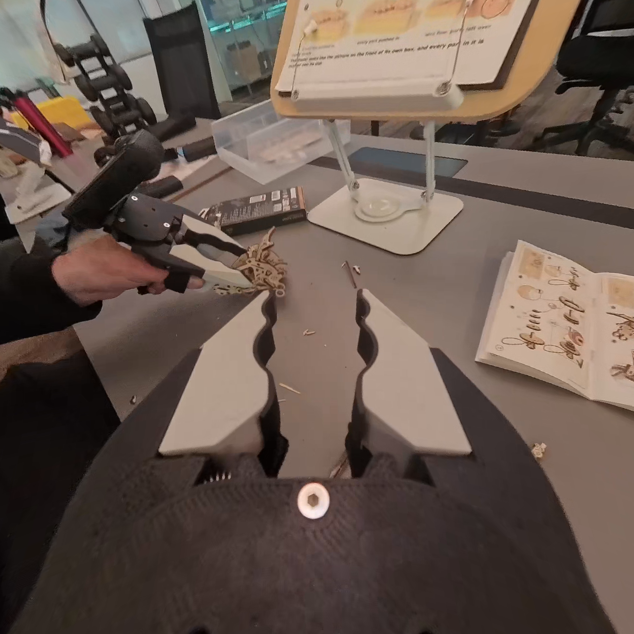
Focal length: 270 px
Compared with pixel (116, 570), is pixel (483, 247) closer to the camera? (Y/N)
N
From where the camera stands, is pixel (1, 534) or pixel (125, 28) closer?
Pixel (1, 534)
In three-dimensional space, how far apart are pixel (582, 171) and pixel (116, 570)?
About 65.5 cm
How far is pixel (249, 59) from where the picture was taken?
About 412.8 cm
